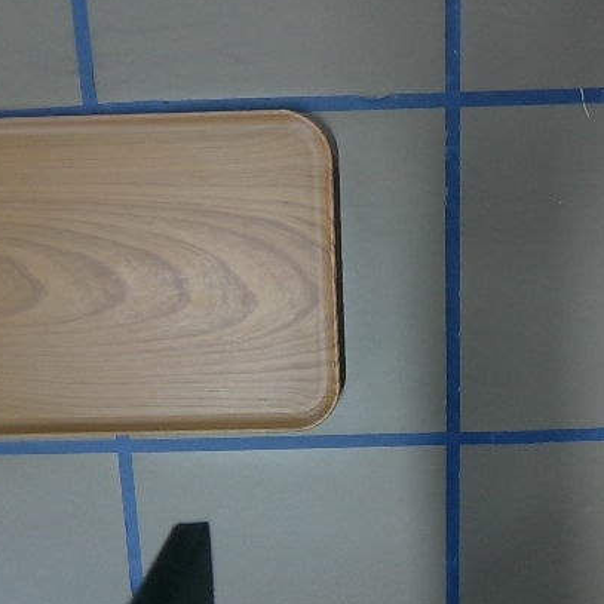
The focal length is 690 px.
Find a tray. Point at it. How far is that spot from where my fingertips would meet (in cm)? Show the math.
Where the fingertips would meet: at (416, 536), depth ≈ 16.0 cm
Tray: at (103, 273), depth ≈ 48.1 cm
Forward = object depth - fingertip depth = 48.1 - 16.0 = 32.1 cm
Right of the fingertips ≈ -19.6 cm
Down from the fingertips ≈ -6.7 cm
Straight-line distance = sqrt(forward^2 + right^2 + down^2) = sqrt(32.1^2 + (-19.6)^2 + (-6.7)^2) = 38.2 cm
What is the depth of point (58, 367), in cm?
49.5
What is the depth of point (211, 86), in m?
0.46
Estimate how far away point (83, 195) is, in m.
0.47
